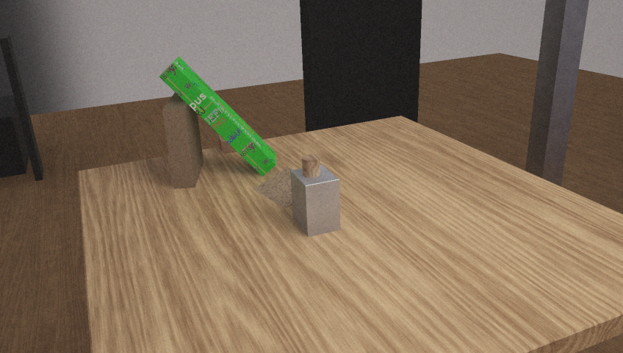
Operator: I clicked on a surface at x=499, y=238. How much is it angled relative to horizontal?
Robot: ~0 deg
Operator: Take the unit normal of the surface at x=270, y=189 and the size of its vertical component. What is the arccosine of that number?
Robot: ~17 deg
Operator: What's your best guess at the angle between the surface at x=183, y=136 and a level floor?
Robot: ~90 deg
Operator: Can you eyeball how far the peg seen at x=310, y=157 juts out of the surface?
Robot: ~2.5 cm
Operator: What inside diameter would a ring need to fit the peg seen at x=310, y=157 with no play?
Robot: ~2.4 cm
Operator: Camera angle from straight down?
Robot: ~67 deg
